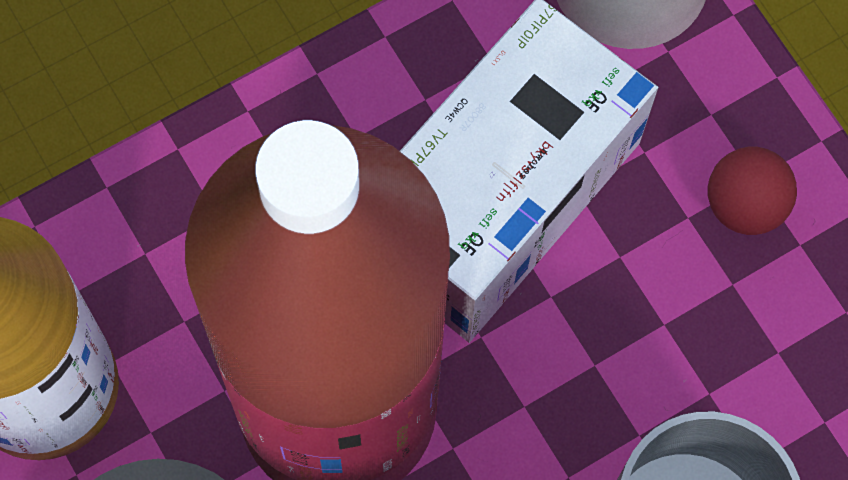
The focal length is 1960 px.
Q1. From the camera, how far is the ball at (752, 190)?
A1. About 0.864 m from the camera.

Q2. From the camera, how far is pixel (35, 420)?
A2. About 0.795 m from the camera.

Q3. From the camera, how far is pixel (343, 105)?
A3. About 0.916 m from the camera.

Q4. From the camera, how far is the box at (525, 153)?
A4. About 0.834 m from the camera.

